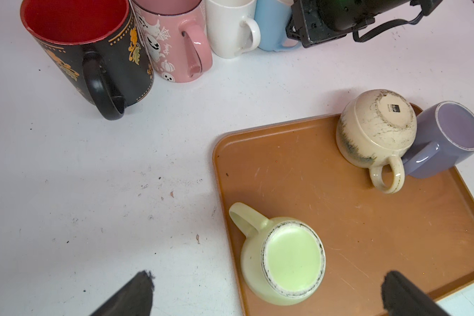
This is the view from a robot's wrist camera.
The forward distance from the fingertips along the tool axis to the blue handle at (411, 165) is 221mm.
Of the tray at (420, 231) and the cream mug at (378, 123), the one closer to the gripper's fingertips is the cream mug.
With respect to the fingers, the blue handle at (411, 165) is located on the right.
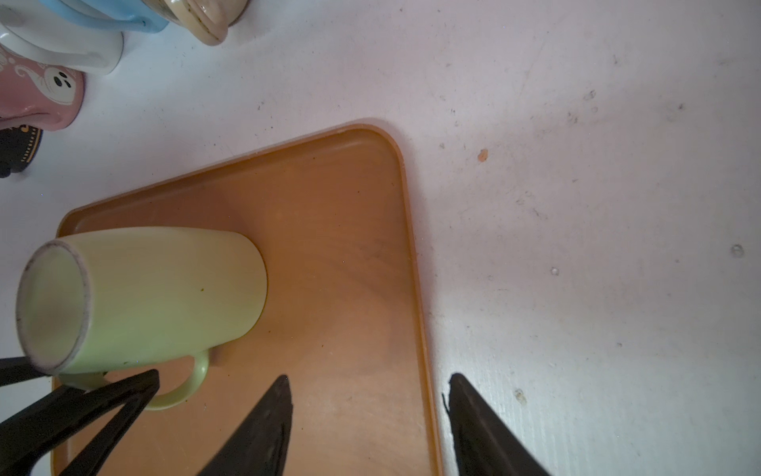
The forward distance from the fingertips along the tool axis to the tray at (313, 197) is 135mm.
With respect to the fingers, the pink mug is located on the left.
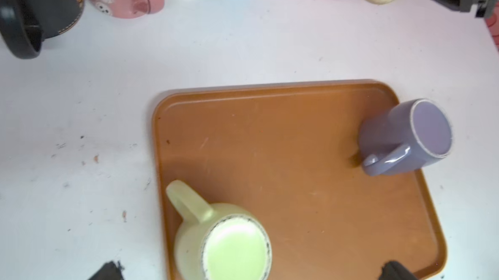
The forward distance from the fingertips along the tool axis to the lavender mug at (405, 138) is 238mm.
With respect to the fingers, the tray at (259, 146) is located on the right.
